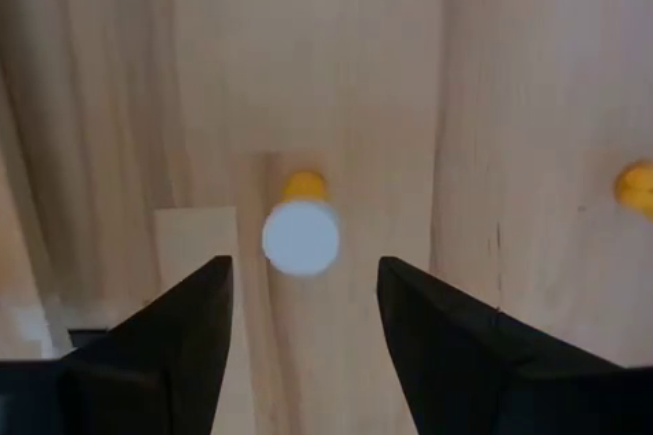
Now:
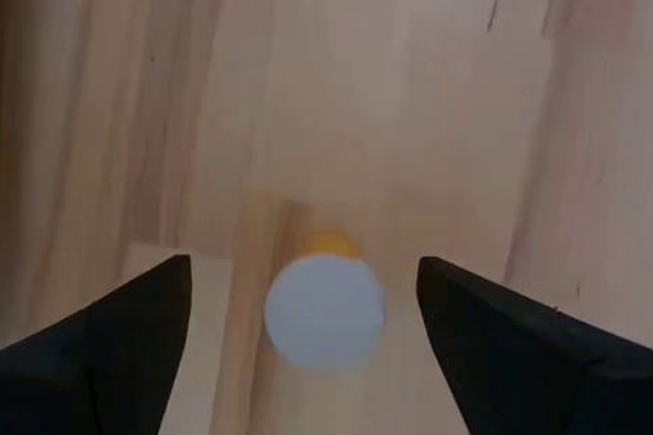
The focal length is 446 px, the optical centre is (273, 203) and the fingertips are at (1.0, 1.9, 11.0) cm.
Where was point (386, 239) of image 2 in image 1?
[342, 168]
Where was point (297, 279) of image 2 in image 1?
[280, 222]
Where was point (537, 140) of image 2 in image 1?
[441, 71]
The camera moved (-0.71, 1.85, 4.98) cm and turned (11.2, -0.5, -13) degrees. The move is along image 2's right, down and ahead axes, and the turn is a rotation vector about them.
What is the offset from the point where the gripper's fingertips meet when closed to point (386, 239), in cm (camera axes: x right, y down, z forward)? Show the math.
Same point in image 1: (342, 168)
Lens distortion: small
Corrected for the turn = (342, 168) rotated by (-11.2, 0.5, 13) degrees = (343, 272)
Shift in x = 343 - 386 = -43 px
Pixels from centre = 343 - 273 = 70 px
Depth = (focal length * move right - pixels from centre * move ahead) / shift = (446 * (-0.71) - 70 * 4.98) / (-43) = (-316.66 - 348.6) / (-43) = -665.26 / (-43) = 15.5 cm
Right of the camera = (x - centre x) * depth / focal length = (386 - 273) * 15.5 / 446 = 3.9 cm
Down from the camera = (y - centre y) * depth / focal length = (239 - 203) * 15.5 / 446 = 1.3 cm
Offset = (right, down, depth) - fingertips = (3.9, 1.3, 15.5) - (1.0, 1.9, 11.0) = (2.9, -0.6, 4.5) cm
Would the fingertips close on that exact spot? no
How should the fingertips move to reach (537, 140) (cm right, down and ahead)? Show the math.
Same point in image 1: (441, 71)
Lens distortion: small
Corrected for the turn = (441, 71) rotated by (-11.2, 0.5, 13) degrees = (456, 201)
Shift in x = 456 - 537 = -81 px
Pixels from centre = 456 - 273 = 183 px
Depth = (focal length * move right - pixels from centre * move ahead) / shift = (446 * (-0.71) - 183 * 4.98) / (-81) = (-316.66 - 911.34) / (-81) = -1228 / (-81) = 15.2 cm
Right of the camera = (x - centre x) * depth / focal length = (537 - 273) * 15.2 / 446 = 9.0 cm
Down from the camera = (y - centre y) * depth / focal length = (140 - 203) * 15.2 / 446 = -2.1 cm
Offset = (right, down, depth) - fingertips = (9.0, -2.1, 15.2) - (1.0, 1.9, 11.0) = (8.0, -4.0, 4.2) cm
Would the fingertips close on that exact spot? no
